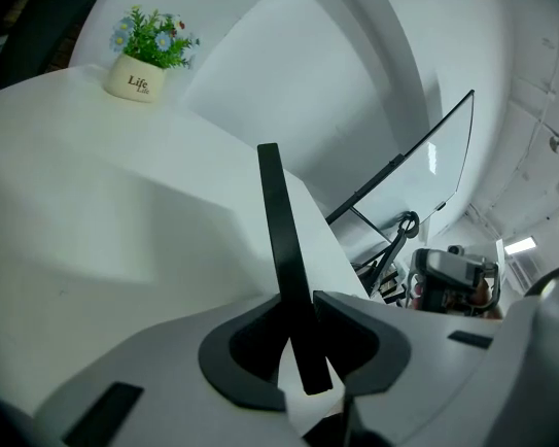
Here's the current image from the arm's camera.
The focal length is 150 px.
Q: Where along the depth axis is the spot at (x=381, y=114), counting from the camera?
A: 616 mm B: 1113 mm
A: A: 616 mm
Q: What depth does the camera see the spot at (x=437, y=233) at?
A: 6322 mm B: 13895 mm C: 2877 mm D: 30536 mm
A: C: 2877 mm
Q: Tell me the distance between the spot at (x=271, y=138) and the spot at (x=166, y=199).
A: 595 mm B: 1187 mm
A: A: 595 mm
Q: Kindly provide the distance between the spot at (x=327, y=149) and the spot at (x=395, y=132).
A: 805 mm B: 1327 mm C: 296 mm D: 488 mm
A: D: 488 mm
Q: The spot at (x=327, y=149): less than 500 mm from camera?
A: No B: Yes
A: A: No
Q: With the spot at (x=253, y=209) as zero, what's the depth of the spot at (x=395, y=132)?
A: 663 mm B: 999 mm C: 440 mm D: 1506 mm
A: C: 440 mm
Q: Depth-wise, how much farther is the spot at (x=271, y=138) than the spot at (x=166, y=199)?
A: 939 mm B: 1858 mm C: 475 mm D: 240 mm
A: C: 475 mm
